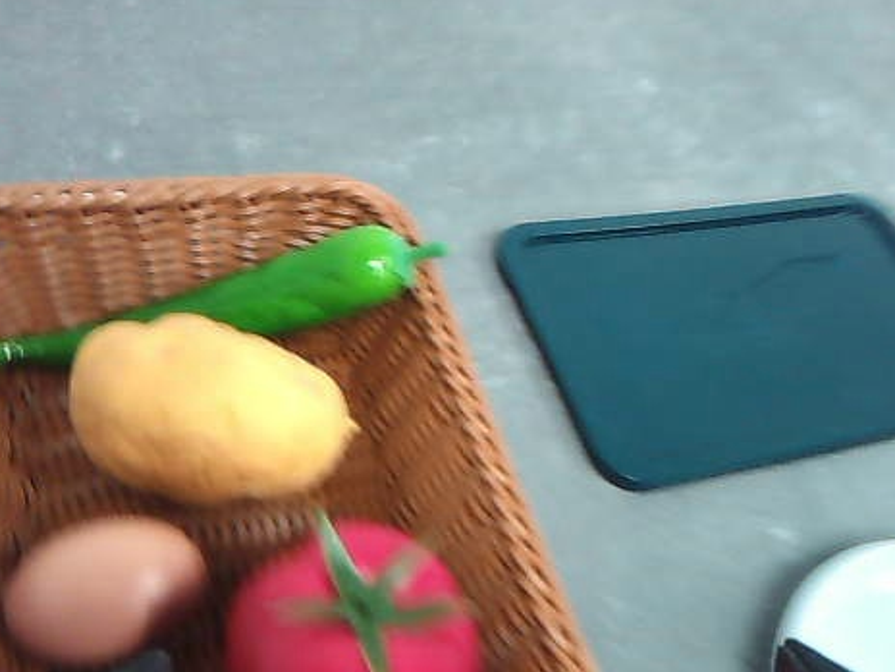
Operator: If the gripper shifted slightly right, as seen from its camera, would its distance to the yellow-orange fruit at (203, 410) become larger or smaller?
Robot: larger
Operator: If you stood in front of the camera looking at it, would the green pepper at (271, 292) be on your left?
Robot: no
Operator: A hand sweeping in sideways from the left side of the frame would come level with which one first, the yellow-orange fruit at (203, 410) or the tomato at (353, 661)?
Robot: the yellow-orange fruit
Operator: Reading the photo row by row from the bottom, which of the yellow-orange fruit at (203, 410) or the green pepper at (271, 292) would you reach first?
Robot: the yellow-orange fruit
Operator: Would the yellow-orange fruit at (203, 410) have a smaller row number than the green pepper at (271, 292) in an image array where row 0 is the top?
Robot: no
